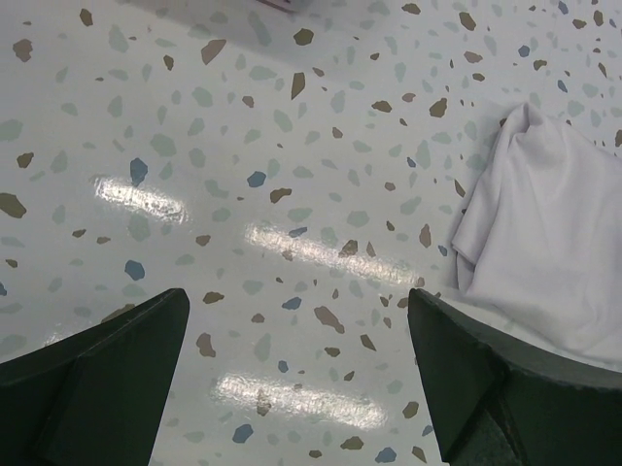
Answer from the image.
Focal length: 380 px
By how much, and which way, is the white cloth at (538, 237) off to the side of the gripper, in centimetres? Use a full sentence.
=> Taken left-right from the claw, the white cloth at (538, 237) is located 22.8 cm to the right.
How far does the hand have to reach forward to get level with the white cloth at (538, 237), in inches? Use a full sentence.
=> The approach depth from the fingertips to the white cloth at (538, 237) is about 6.5 in.
